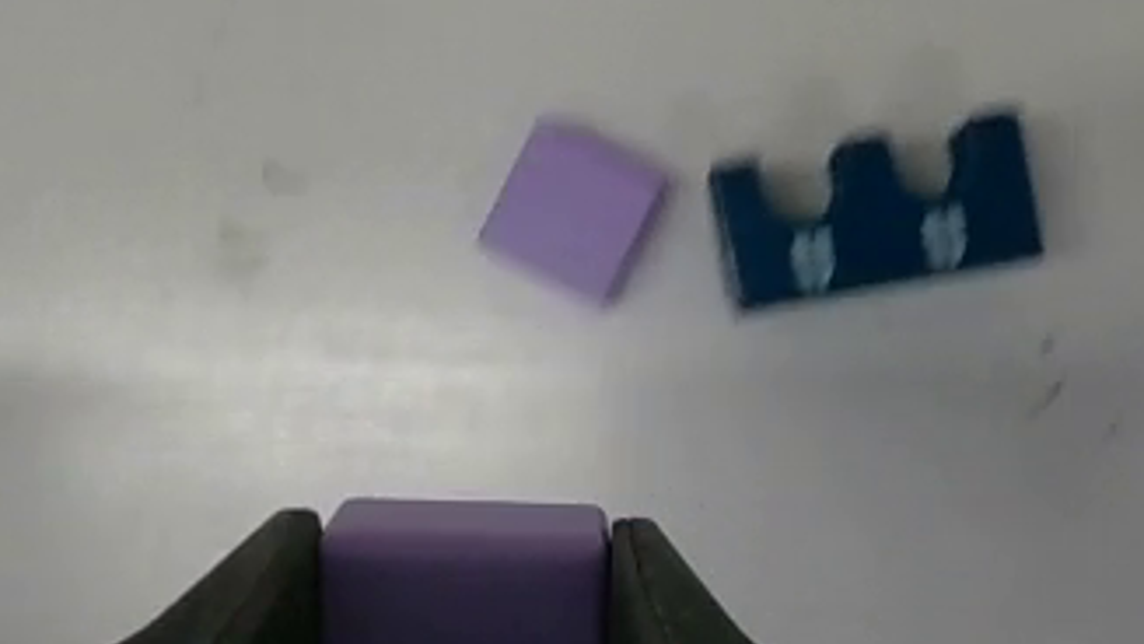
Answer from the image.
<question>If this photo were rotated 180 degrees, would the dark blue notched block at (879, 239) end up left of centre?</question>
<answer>Yes</answer>
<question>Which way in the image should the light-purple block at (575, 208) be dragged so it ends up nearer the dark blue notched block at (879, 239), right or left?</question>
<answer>Right</answer>
